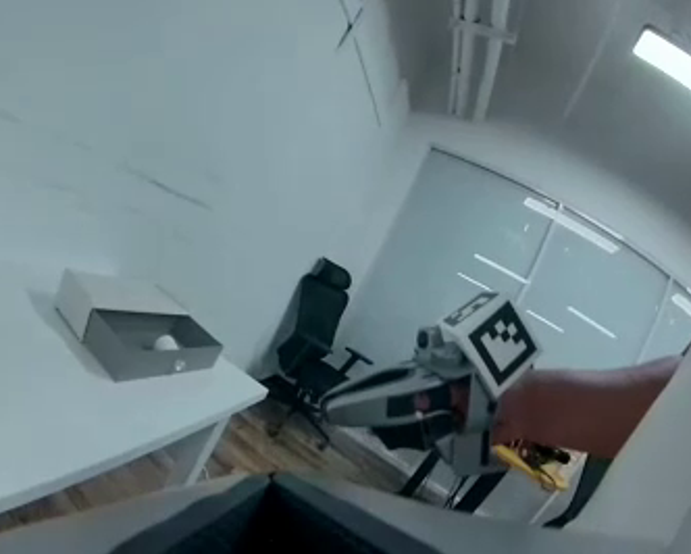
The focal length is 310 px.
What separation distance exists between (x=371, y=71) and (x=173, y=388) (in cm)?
181.3

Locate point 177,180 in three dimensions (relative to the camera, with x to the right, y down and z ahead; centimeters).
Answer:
(-47.1, -29.8, 82.1)

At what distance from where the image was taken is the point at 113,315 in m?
0.418

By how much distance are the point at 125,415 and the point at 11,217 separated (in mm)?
524

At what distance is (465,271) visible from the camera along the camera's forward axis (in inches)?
89.19

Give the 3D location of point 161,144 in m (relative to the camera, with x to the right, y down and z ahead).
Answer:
(-0.465, -0.369, 0.718)

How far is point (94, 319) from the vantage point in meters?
0.378

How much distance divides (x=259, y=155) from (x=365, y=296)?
1.453 m

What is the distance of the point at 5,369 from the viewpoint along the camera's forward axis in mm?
221

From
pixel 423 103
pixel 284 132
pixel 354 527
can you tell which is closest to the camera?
pixel 354 527

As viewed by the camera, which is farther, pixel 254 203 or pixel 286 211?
pixel 286 211

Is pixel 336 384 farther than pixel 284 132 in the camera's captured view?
Yes

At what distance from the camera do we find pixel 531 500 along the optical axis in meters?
1.773

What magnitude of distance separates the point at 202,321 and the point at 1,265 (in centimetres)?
85.9

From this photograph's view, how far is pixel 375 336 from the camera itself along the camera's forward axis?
2.309m

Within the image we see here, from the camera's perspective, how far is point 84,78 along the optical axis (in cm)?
46.0

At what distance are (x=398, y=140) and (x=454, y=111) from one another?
49.4 cm

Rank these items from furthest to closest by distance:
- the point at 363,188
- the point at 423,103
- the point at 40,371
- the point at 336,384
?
the point at 423,103
the point at 363,188
the point at 336,384
the point at 40,371

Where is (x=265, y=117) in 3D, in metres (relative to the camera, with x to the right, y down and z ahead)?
(-0.260, -0.573, 1.051)

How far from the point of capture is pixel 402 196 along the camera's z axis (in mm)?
2397

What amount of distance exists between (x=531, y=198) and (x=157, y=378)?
8.465 feet

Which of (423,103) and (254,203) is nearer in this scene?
(254,203)

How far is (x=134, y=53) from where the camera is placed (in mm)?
538
